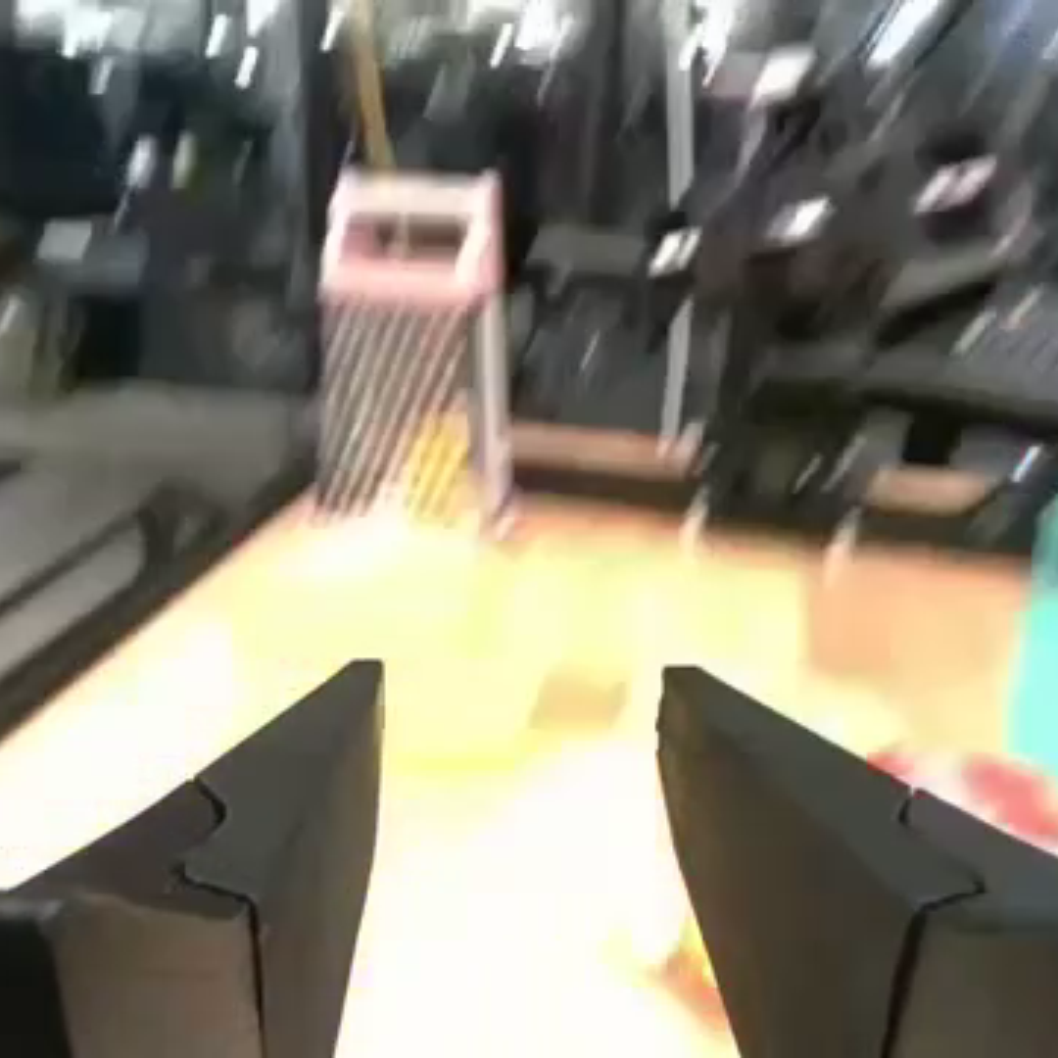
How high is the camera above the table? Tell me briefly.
It's 29.2 centimetres up.
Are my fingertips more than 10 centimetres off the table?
yes
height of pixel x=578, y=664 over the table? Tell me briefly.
Its height is 0.0 centimetres.
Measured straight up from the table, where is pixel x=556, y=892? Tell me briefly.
Its height is 0.0 centimetres.
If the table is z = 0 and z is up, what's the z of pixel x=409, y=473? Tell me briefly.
It's 4.8 centimetres up.
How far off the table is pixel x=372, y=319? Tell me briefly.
Its height is 15.2 centimetres.
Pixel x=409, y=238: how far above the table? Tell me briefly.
It's 20.1 centimetres up.
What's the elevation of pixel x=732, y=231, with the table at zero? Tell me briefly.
Its height is 22.7 centimetres.
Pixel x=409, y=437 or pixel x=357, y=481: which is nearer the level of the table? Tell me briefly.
Pixel x=357, y=481 is lower.
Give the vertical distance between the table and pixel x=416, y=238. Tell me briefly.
Its height is 20.1 centimetres.
